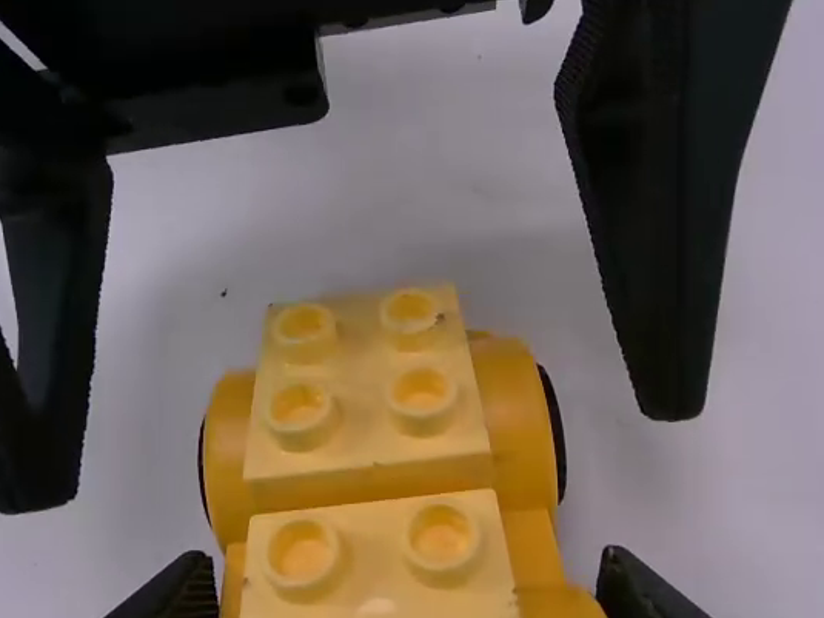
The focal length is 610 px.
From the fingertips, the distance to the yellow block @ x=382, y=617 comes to 0.030 m.
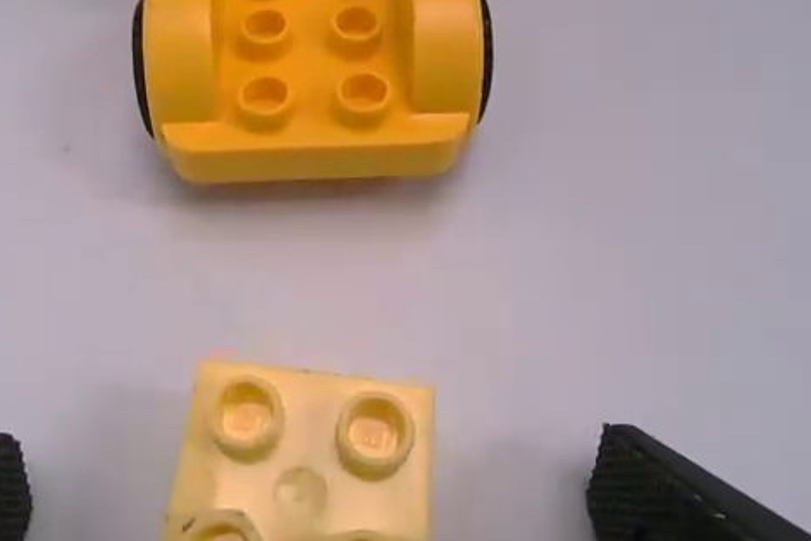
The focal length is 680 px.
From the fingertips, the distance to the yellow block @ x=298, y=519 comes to 0.014 m.
